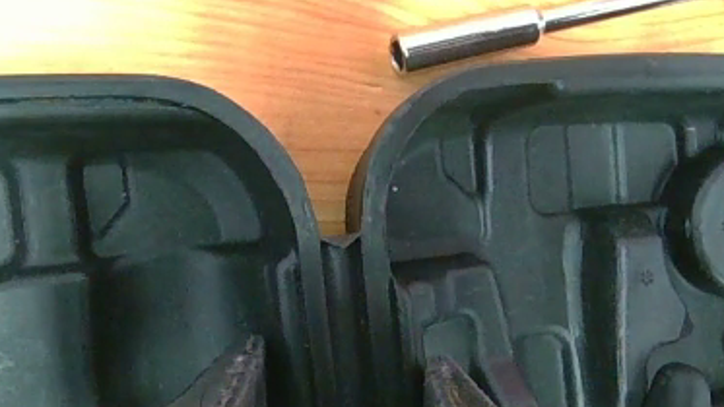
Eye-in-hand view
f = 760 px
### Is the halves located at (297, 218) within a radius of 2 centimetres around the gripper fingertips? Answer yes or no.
No

